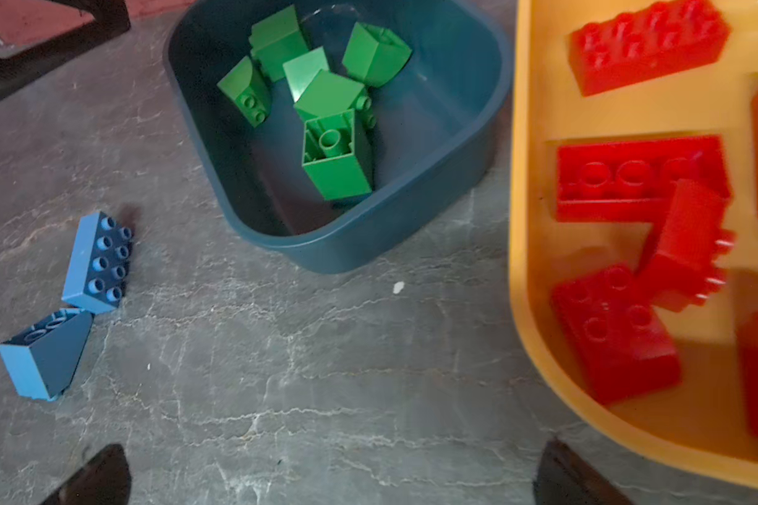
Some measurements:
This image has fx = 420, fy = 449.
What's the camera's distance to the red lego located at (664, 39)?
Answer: ~21.4 centimeters
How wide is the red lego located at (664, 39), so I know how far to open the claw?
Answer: ~3.6 centimeters
